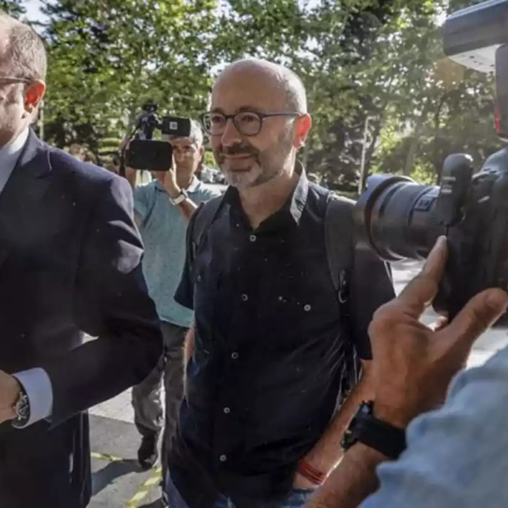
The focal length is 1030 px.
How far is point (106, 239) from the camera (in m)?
1.499
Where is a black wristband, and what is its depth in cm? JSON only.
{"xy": [374, 434], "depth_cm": 104.8}
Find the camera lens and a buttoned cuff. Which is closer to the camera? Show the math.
Camera lens: pixel (401, 217), depth ≈ 120.1 cm
Buttoned cuff: pixel (36, 394), depth ≈ 140.9 cm
Compare the depths: 120.1 < 140.9
Closer to the camera: camera lens
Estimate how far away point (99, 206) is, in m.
1.507
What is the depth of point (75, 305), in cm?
151.2
